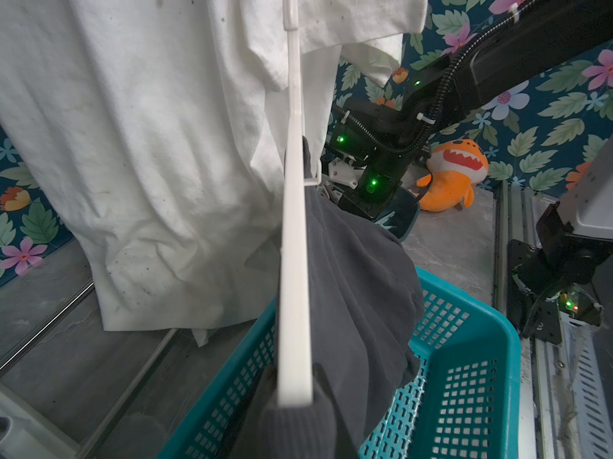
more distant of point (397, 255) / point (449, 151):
point (449, 151)
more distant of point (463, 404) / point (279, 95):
point (463, 404)
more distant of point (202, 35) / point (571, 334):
point (571, 334)
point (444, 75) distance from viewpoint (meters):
0.281
